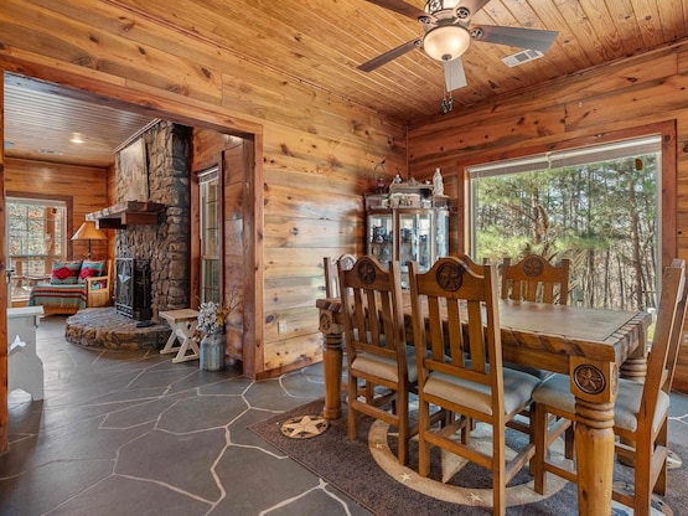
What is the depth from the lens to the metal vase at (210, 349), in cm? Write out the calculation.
Edges: (212, 333), (211, 371)
Actual span across the view ≈ 37.6 cm
Span in pixels = √((212 − 211)² + (371 − 333)²) = 38 px
Focal length ≈ 360 px
Depth = focal length × actual span ÷ span in pixels = 360 × 37.6 ÷ 38 = 356.2 cm
